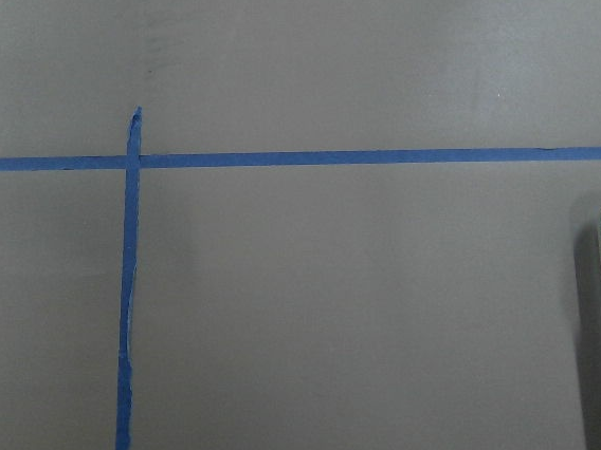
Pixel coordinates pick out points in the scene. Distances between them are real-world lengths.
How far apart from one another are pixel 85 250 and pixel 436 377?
261 mm

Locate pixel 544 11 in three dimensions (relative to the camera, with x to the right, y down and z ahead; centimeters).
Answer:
(19.2, -16.9, 38.6)

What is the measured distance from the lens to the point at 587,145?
0.366m

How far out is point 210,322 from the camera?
0.342m

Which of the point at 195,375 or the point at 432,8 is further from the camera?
the point at 432,8

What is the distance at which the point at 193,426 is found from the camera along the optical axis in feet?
1.082

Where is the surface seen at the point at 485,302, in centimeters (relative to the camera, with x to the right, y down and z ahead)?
(13.0, 5.5, 34.5)

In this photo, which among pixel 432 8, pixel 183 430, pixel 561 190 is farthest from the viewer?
pixel 432 8

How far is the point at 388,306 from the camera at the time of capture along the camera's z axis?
345mm

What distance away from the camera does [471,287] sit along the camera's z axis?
0.347 metres

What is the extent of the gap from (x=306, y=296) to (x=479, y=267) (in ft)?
0.411

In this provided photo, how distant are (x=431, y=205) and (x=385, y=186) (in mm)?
36

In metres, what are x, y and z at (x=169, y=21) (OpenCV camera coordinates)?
(-0.101, -0.157, 0.381)

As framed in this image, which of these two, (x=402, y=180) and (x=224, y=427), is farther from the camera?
(x=402, y=180)

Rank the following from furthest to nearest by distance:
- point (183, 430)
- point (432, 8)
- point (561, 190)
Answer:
point (432, 8) > point (561, 190) > point (183, 430)

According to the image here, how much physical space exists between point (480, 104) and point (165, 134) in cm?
23.8

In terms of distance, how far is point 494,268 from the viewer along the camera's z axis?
1.147 feet

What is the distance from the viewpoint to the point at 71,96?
1.212 ft

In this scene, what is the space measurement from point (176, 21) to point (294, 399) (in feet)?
0.968

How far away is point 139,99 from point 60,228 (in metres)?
0.110

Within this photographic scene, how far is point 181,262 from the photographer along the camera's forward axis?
1.145ft

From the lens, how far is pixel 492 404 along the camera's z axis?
1.094 feet

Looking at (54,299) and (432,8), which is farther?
(432,8)
